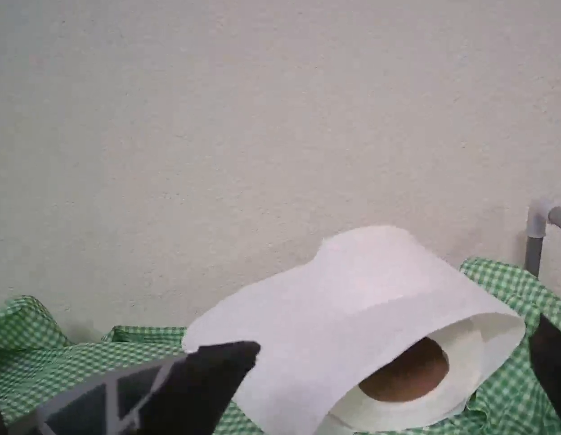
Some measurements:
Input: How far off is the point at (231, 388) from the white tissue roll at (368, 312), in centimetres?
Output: 10.1 centimetres
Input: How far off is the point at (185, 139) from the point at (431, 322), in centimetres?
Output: 25.1 centimetres
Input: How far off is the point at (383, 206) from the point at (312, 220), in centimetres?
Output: 6.1 centimetres
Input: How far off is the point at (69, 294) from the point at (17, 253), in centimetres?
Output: 5.6 centimetres
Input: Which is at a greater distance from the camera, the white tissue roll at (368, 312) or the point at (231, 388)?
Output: The white tissue roll at (368, 312)
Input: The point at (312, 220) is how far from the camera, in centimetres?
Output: 37.1 centimetres
